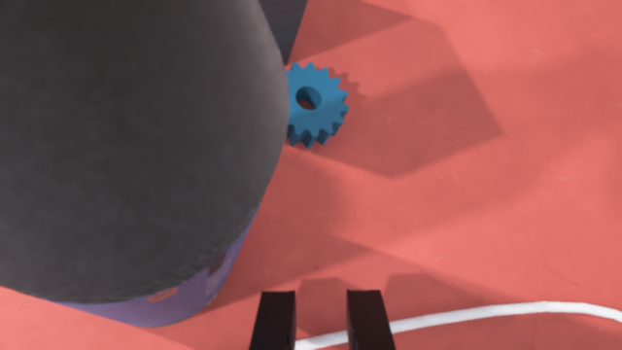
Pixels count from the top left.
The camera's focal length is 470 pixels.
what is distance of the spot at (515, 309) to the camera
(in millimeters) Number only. 187
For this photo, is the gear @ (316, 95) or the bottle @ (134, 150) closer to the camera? bottle
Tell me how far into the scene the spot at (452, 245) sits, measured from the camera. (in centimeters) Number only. 19.5
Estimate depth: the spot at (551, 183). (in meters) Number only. 0.217
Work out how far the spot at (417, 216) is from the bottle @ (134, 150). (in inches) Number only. 6.6
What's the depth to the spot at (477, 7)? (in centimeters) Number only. 24.5
